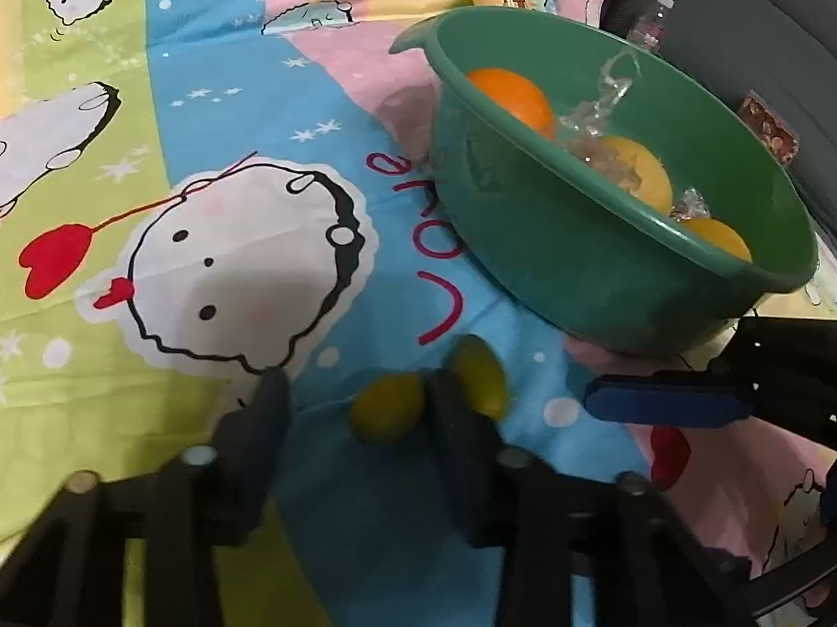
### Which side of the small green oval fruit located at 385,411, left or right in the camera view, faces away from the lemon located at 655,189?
Left

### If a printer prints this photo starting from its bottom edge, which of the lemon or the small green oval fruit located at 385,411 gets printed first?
The small green oval fruit

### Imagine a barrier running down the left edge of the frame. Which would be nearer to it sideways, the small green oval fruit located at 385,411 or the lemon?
The small green oval fruit

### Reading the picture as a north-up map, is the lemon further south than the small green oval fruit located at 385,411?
No

